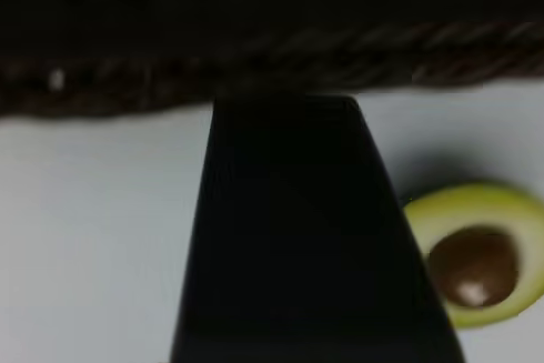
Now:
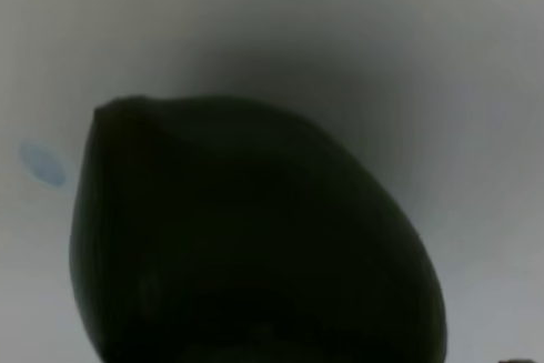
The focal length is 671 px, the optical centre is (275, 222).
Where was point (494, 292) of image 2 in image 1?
out of view
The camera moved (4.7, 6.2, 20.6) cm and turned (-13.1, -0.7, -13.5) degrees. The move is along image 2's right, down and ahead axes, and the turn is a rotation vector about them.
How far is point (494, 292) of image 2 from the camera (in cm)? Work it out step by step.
Same point in image 1: out of view, so can't triangulate
Estimated depth ≈ 17.1 cm
